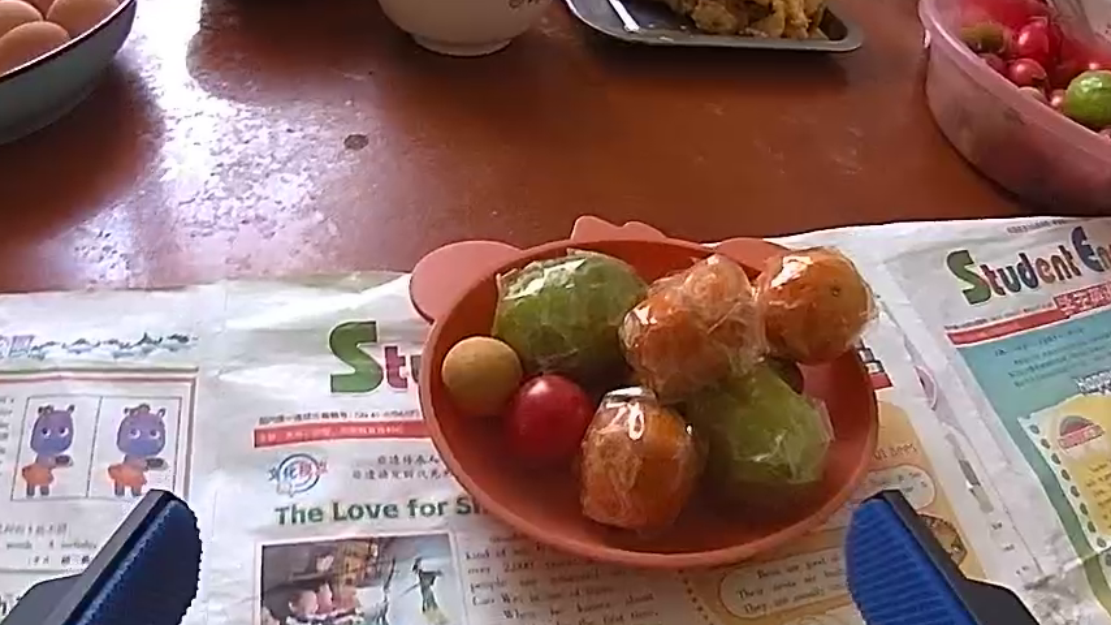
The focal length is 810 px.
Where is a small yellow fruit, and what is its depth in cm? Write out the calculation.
Pixel: (480, 373)
Opposite edges: (462, 411), (497, 340)
Apparent size = √((497 − 462)² + (411 − 340)²) = 79 px
True size ≈ 2.5 cm
Distance = focal length × true size ÷ apparent size = 810 × 2.5 ÷ 79 = 25.6 cm
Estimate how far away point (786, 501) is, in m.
0.234
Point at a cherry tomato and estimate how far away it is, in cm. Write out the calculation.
Pixel: (547, 416)
Opposite edges: (528, 462), (566, 379)
Apparent size = √((566 − 528)² + (462 − 379)²) = 91 px
True size ≈ 2.8 cm
Distance = focal length × true size ÷ apparent size = 810 × 2.8 ÷ 91 = 24.9 cm
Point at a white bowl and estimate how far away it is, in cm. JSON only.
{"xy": [466, 3], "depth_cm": 40.4}
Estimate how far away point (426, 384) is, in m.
0.249
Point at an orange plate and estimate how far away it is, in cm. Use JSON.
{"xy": [649, 552], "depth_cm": 23.9}
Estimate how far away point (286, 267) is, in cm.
31.9
